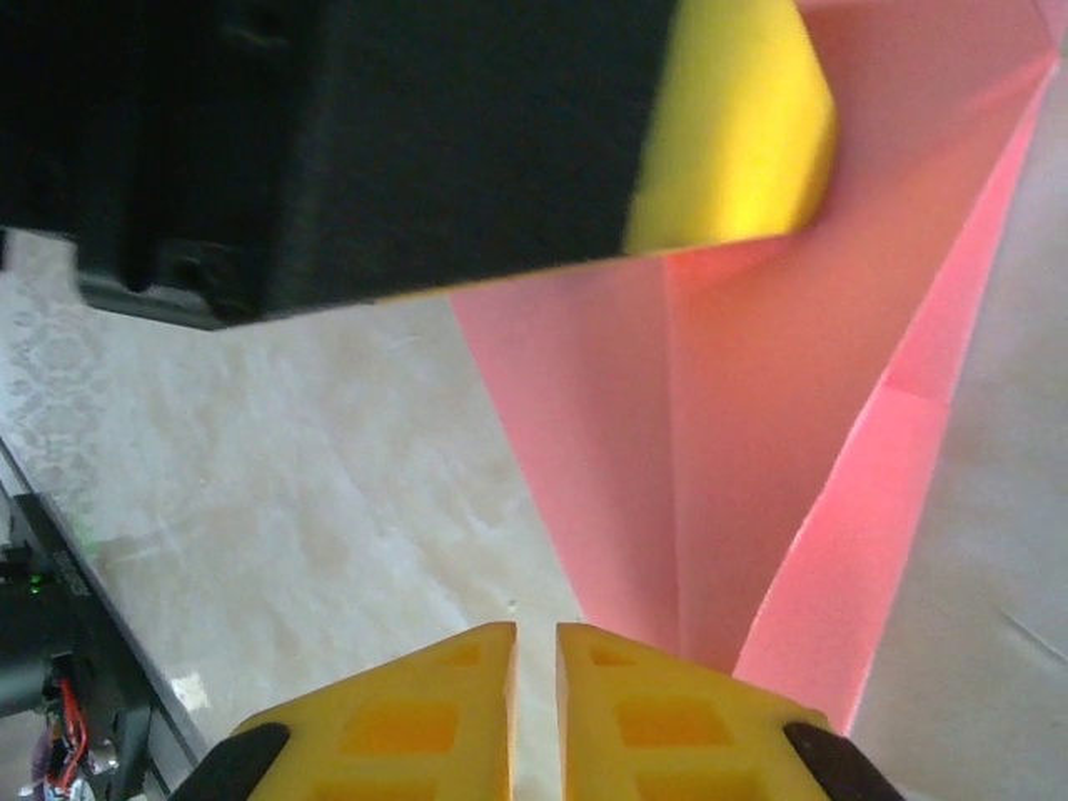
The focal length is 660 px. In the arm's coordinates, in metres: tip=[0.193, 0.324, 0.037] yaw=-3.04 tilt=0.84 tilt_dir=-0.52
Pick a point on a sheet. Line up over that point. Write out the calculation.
Sheet: at (751, 418)
Where the gripper would land: (639, 613)
Error right in the picture ≈ 0.019 m
Error up in the picture ≈ 0.033 m
Picture right, in the arm's axes = (cos(yaw), sin(yaw)) = (cos(-3.04), sin(-3.04)) = (-0.995, -0.101)
Picture up, in the arm's axes = (-sin(yaw), cos(yaw)) = (0.101, -0.995)
Move = error right * picture right + error up * picture up = 0.019 * (-0.995, -0.101) + 0.033 * (0.101, -0.995) = (-0.016, -0.035) m
Goal = tip + move = (0.193, 0.324) + (-0.016, -0.035) = (0.177, 0.289) m
Length of the move = sqrt((-0.016)^2 + (-0.035)^2) = 0.038 m
Lined up already (within 0.02 m)? 0.038 >= 0.02, so no
